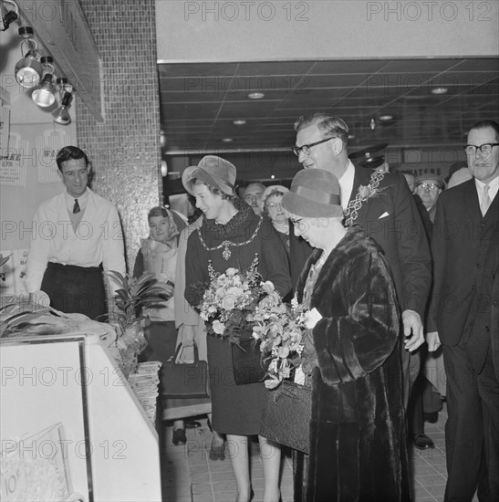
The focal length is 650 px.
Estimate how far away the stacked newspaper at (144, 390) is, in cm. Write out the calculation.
Endpoints: (158, 361), (152, 424)
True span ≈ 25.2 cm
Span in the image = √((158 - 152)² + (424 - 361)²) = 63 px
Distance from the camera = focal length · true span / span in the image = 650 · 25.2 / 63 = 260.0 cm
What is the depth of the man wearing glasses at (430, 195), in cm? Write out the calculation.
Endpoints: (440, 178), (429, 218)
True span ≈ 33.7 cm
Span in the image = √((440 - 429)² + (218 - 178)²) = 41 px
Distance from the camera = focal length · true span / span in the image = 650 · 33.7 / 41 = 534.3 cm
